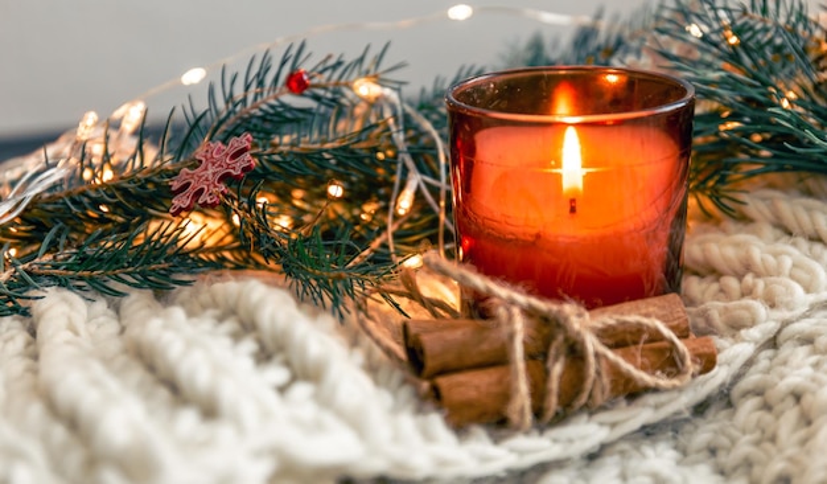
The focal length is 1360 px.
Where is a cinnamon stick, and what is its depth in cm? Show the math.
Pixel: (497, 378)
Opposite edges: (436, 400), (714, 352)
Span in pixels = √((714 - 436)² + (400 - 352)²) = 282 px
Actual span ≈ 7.7 cm
Distance = focal length · actual span / span in pixels = 1360 · 7.7 / 282 = 37.1 cm
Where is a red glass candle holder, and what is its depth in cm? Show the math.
Pixel: (574, 179)
Opposite edges: (447, 102), (682, 242)
Span in pixels = √((682 - 447)² + (242 - 102)²) = 274 px
Actual span ≈ 8.1 cm
Distance = focal length · actual span / span in pixels = 1360 · 8.1 / 274 = 40.2 cm
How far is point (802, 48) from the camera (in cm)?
47.5
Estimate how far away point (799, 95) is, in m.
0.468
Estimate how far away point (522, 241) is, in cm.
40.3
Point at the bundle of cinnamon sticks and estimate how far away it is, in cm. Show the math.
Pixel: (485, 357)
Opposite edges: (414, 373), (712, 341)
Span in pixels = √((712 - 414)² + (373 - 341)²) = 300 px
Actual span ≈ 8.4 cm
Distance = focal length · actual span / span in pixels = 1360 · 8.4 / 300 = 38.1 cm
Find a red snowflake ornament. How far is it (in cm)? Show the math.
Pixel: (212, 173)
Opposite edges: (169, 210), (251, 138)
Span in pixels = √((251 - 169)² + (210 - 138)²) = 109 px
Actual span ≈ 3.4 cm
Distance = focal length · actual span / span in pixels = 1360 · 3.4 / 109 = 42.4 cm
